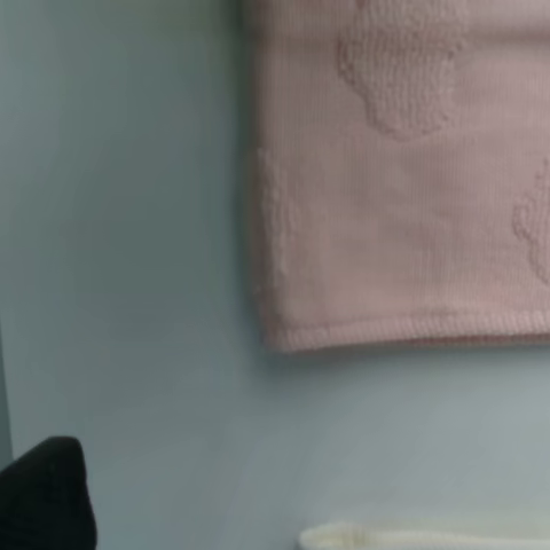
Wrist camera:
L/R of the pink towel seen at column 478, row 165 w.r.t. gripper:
right
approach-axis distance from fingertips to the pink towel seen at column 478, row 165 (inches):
3
